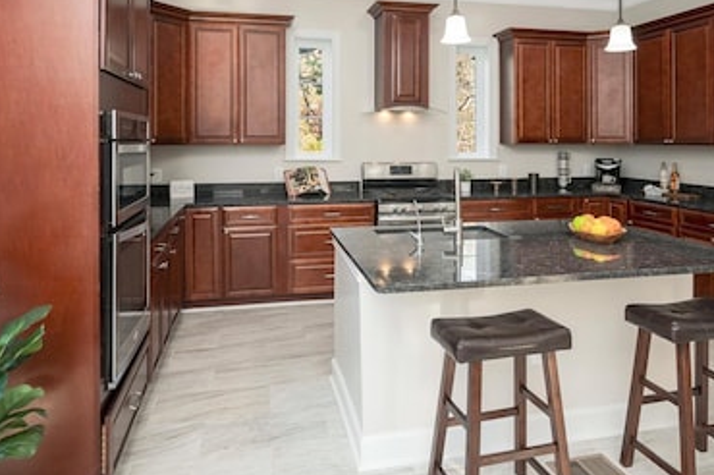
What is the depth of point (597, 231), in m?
2.439
